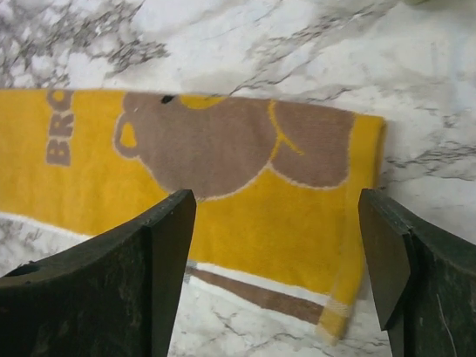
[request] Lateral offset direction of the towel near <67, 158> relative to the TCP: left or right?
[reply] left
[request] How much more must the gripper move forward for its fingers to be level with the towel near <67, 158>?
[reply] about 127mm
